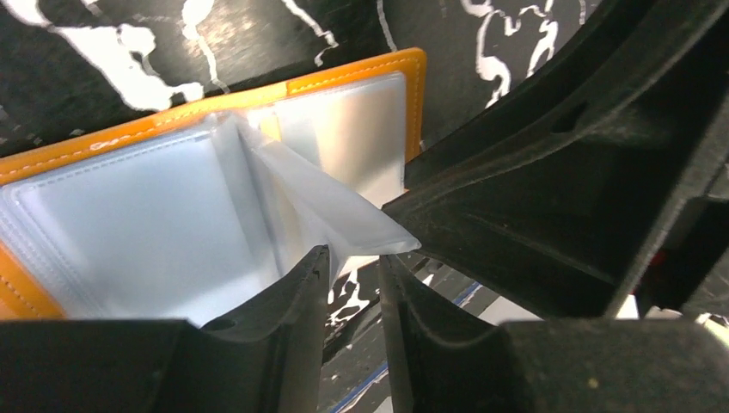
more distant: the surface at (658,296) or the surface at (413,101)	surface at (413,101)
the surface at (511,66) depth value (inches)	8.0
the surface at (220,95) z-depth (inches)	4.7
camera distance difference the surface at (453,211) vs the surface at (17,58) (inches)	1.4
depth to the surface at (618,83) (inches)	3.0
